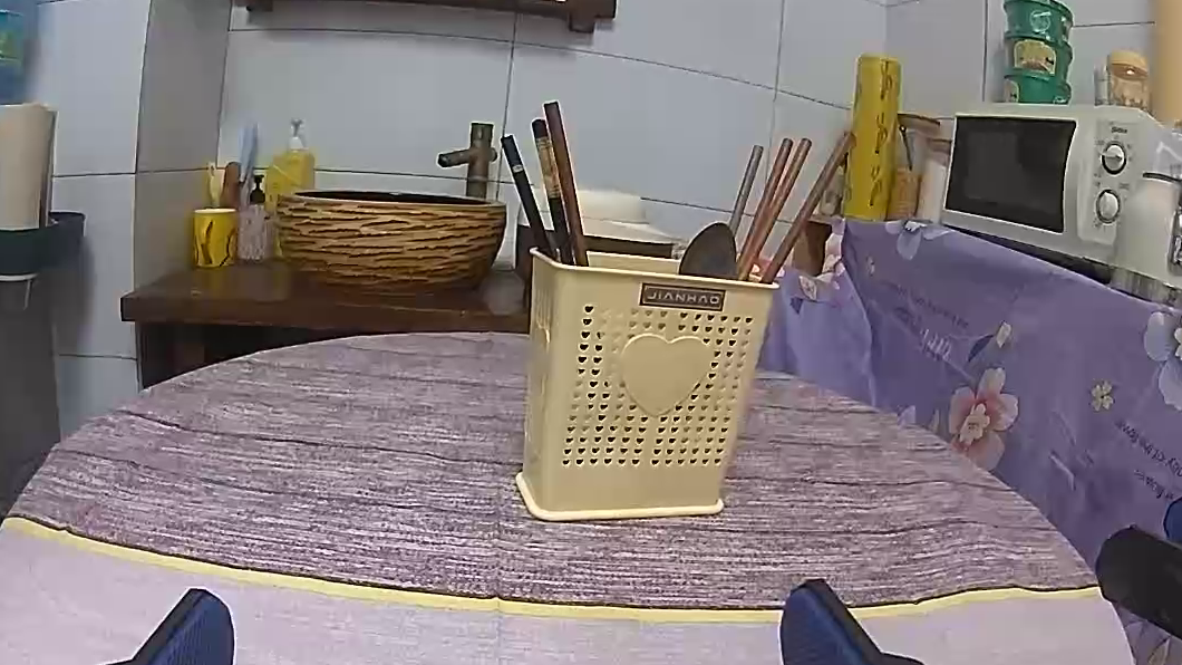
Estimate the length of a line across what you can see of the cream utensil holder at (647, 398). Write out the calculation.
True span ≈ 13.7 cm
Edge pixels: (527, 383), (747, 398)
Apparent span = √((747 − 527)² + (398 − 383)²) = 221 px
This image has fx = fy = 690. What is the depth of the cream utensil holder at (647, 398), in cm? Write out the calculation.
Depth = focal length × true span / apparent span = 690 × 13.7 / 221 = 42.8 cm
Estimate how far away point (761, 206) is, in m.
0.419
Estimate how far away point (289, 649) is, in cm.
27.2
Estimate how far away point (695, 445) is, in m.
0.413
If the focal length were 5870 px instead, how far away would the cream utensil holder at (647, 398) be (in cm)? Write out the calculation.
Depth = focal length × true span / apparent span = 5870 × 13.7 / 221 = 363.9 cm
